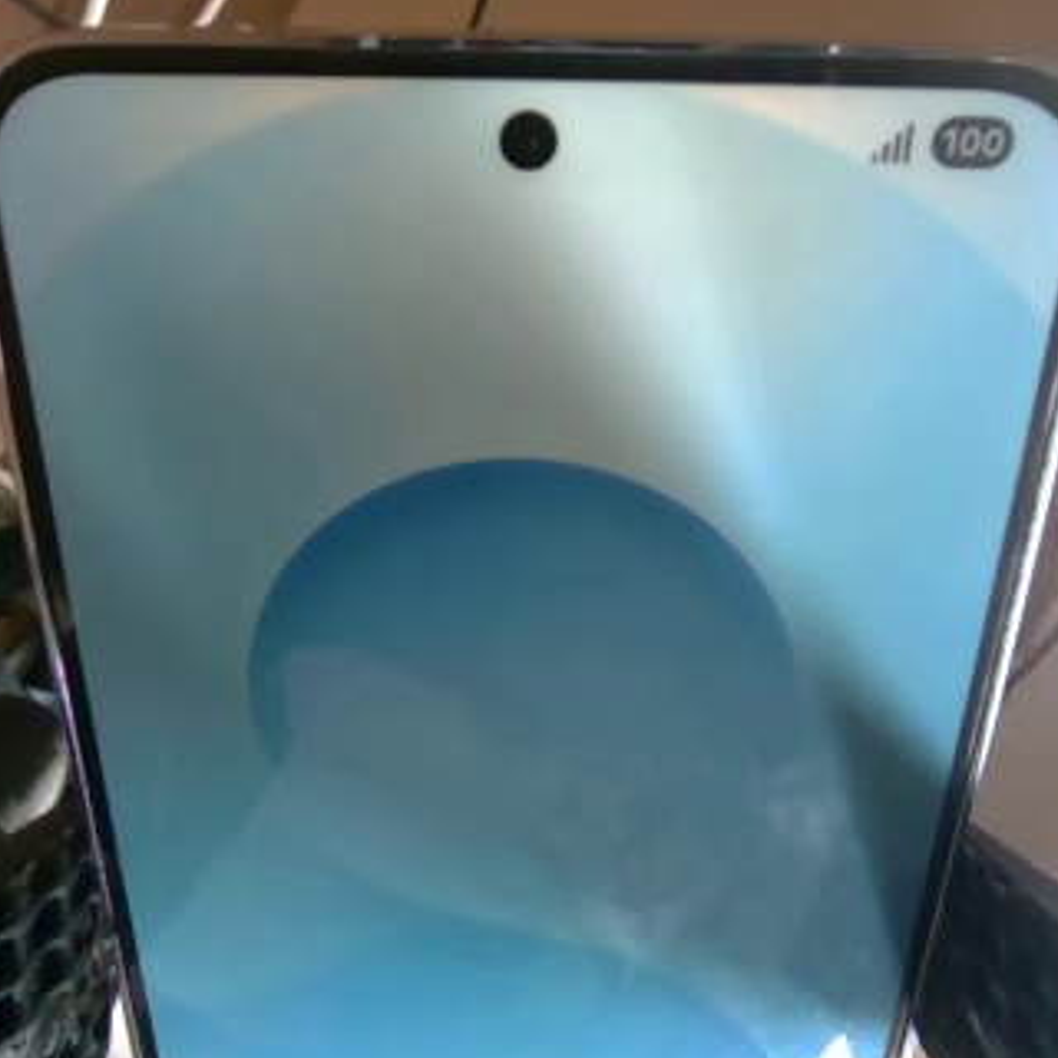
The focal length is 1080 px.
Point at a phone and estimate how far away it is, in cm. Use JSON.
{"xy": [540, 348], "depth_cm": 7.4}
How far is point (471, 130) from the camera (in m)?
0.068
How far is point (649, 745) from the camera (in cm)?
8.7
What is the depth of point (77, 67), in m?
0.066
